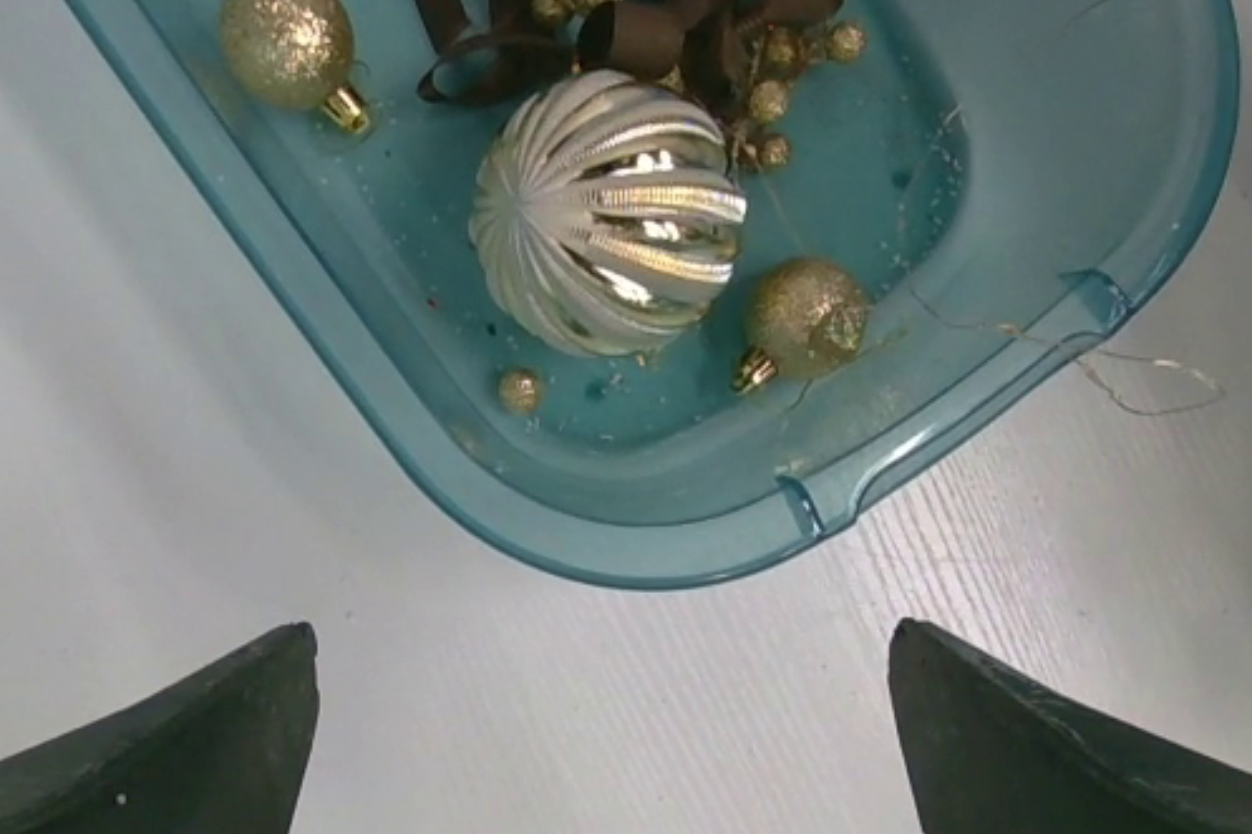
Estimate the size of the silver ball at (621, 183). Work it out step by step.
Physical size ≈ 7.3 cm
Endpoints: (550, 347), (662, 91)
Size in pixels = √((662 - 550)² + (347 - 91)²) = 279 px
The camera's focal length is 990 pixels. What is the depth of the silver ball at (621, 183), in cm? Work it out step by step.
Depth = focal length × physical size / size in pixels = 990 × 7.3 / 279 = 25.9 cm
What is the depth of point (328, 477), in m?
0.309
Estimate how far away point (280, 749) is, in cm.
13.3
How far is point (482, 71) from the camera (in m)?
0.307
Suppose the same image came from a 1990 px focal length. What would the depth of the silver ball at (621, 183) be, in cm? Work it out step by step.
Depth = focal length × physical size / size in pixels = 1990 × 7.3 / 279 = 52.1 cm
